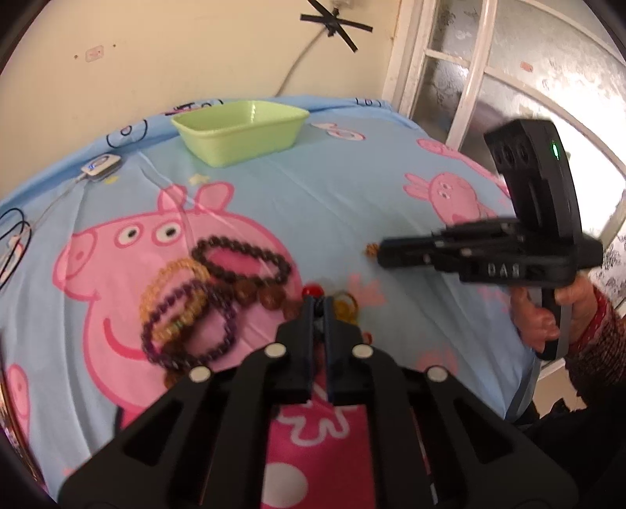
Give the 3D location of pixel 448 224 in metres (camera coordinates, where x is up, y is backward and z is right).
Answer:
(0.028, -0.247, 0.152)

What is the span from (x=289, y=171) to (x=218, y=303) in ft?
0.63

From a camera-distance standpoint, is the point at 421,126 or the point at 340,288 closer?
the point at 340,288

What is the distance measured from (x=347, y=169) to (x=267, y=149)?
0.361ft

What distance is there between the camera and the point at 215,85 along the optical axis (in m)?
0.36

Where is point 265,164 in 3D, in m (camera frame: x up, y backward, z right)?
(0.106, -0.287, -0.063)

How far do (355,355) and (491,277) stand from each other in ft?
0.30

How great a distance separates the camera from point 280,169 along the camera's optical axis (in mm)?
280

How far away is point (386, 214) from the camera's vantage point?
0.24m

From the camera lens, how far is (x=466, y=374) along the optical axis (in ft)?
0.42

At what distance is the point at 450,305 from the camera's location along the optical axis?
16.9 cm

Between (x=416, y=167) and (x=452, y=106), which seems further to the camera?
(x=452, y=106)

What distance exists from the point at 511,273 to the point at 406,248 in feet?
0.27

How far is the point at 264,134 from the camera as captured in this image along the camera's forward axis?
0.897 feet

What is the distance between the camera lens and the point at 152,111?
1.032ft

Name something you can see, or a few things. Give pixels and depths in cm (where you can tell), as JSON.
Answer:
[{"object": "blue cartoon-pig sheet", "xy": [333, 195], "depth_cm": 25.2}, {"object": "frosted-glass door", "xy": [488, 78]}]

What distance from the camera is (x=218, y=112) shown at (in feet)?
1.14

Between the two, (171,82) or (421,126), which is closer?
(171,82)
